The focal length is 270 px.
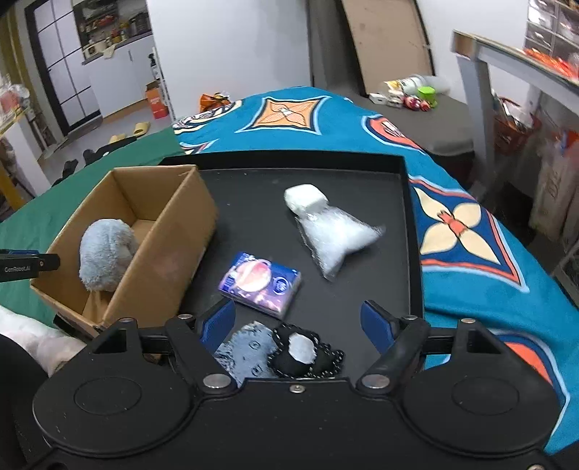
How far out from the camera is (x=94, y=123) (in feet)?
6.772

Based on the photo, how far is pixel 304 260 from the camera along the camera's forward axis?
0.292m

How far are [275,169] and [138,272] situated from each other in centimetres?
26.5

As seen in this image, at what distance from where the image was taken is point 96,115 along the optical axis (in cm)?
214.6

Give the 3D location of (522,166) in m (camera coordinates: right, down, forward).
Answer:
(0.651, -0.207, 0.554)

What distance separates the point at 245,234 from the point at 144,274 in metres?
0.147

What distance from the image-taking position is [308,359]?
206 mm

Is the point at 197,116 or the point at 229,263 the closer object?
the point at 229,263

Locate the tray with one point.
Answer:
[261, 188]

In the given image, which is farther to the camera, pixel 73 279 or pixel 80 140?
pixel 80 140

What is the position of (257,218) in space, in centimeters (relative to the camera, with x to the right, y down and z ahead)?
(-5.0, -2.5, 33.7)

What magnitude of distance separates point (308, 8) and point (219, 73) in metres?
0.665

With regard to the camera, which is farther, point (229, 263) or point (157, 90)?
point (157, 90)

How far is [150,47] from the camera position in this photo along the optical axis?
1682mm

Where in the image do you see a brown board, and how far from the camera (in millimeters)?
(384, 47), 638 millimeters

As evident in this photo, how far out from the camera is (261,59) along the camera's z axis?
1300 mm

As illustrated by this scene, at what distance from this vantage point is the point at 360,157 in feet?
1.179

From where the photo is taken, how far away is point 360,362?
216 millimetres

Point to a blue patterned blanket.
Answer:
(470,246)

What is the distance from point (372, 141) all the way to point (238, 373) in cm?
40.5
